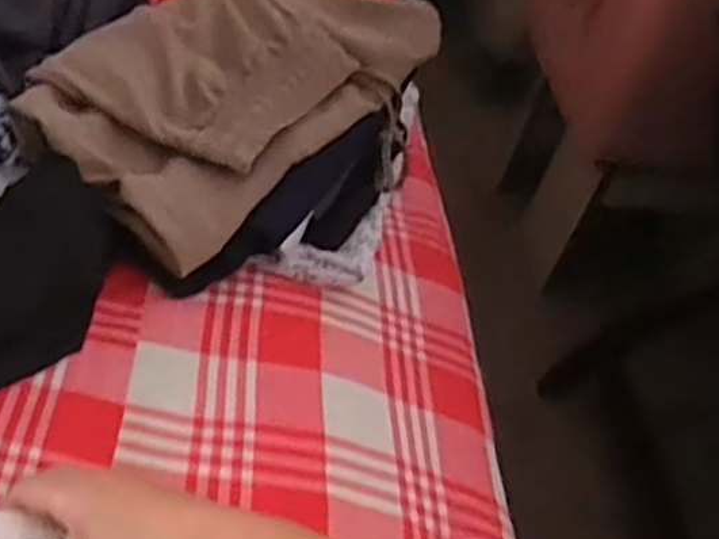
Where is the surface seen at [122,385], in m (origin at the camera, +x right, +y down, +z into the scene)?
(-0.161, 0.079, 0.519)

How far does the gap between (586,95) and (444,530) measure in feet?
3.089

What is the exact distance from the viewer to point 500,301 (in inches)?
60.51

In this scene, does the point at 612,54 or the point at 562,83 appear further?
the point at 562,83

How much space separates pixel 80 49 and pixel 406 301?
1.101 feet

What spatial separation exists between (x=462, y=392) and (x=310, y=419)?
6.25 inches

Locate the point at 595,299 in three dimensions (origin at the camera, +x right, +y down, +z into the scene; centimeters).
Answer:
(35.8, 5.5, 137.2)

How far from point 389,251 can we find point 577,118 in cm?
70.1

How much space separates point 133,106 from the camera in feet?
1.990

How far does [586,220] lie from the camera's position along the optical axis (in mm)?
1368

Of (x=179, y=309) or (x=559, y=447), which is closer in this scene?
(x=179, y=309)

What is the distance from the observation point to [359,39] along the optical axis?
730 millimetres

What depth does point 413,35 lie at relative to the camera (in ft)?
2.438

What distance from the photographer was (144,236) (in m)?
0.573

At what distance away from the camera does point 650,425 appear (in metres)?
1.151

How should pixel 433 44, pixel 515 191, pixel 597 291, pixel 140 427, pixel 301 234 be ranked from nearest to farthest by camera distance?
pixel 140 427, pixel 301 234, pixel 433 44, pixel 597 291, pixel 515 191

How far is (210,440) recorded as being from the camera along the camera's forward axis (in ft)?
1.642

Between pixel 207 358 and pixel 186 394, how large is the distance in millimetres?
38

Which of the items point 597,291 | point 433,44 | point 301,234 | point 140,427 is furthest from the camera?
point 597,291

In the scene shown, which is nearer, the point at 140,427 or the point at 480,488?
the point at 140,427

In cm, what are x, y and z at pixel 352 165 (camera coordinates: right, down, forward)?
(-1.0, -8.6, 70.1)

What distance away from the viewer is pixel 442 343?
68.0 cm

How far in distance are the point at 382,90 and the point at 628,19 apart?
24.12 inches
